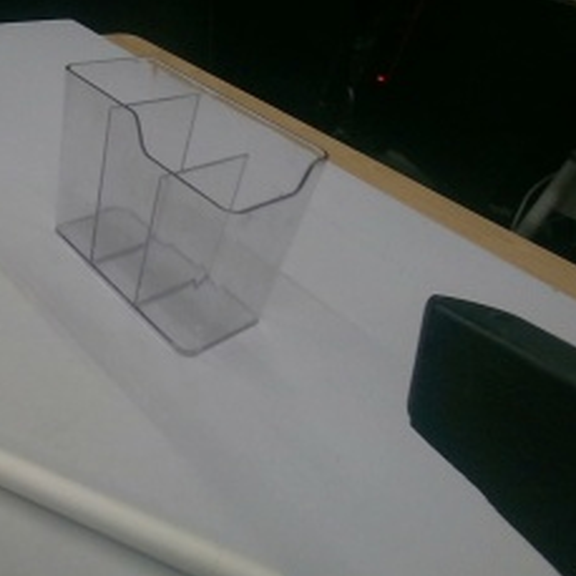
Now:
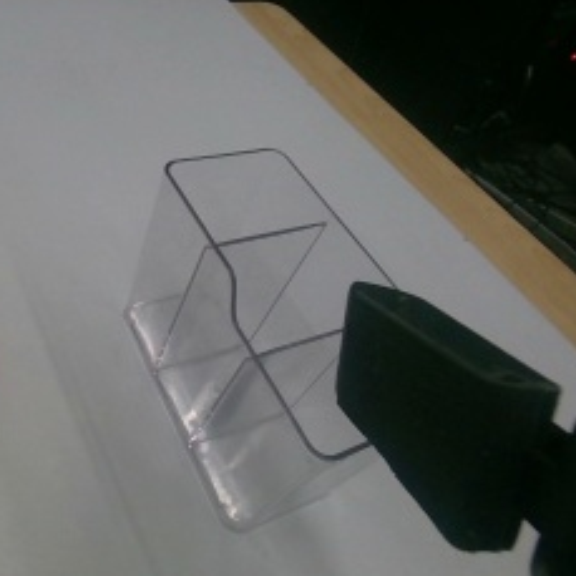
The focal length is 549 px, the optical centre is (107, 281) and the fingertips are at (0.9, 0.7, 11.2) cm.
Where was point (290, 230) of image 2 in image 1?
[176, 96]
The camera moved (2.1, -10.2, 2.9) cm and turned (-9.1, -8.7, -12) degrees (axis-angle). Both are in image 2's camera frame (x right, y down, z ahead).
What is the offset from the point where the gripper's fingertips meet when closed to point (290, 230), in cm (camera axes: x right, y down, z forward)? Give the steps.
Same point in image 1: (176, 96)
Lens distortion: small
Without the rotation = (176, 96) rotated by (9.1, 8.7, 12) degrees = (322, 14)
Shift in y = 14 - 230 = -216 px
Pixels from centre = 14 - 281 = -267 px
Depth = (focal length * move down - pixels from centre * move ahead) / shift = (549 * (-10.2) - (-267) * 2.9) / (-216) = (-5599.8 - (-774.3)) / (-216) = -4825.5 / (-216) = 22.3 cm
Right of the camera = (x - centre x) * depth / focal length = (290 - 107) * 22.3 / 549 = 7.4 cm
Down from the camera = (y - centre y) * depth / focal length = (230 - 281) * 22.3 / 549 = -2.1 cm
From the fingertips = (right, down, depth) - fingertips = (7.4, -2.1, 22.3) - (0.9, 0.7, 11.2) = (6.5, -2.8, 11.1) cm
Would the fingertips close on that exact spot? no
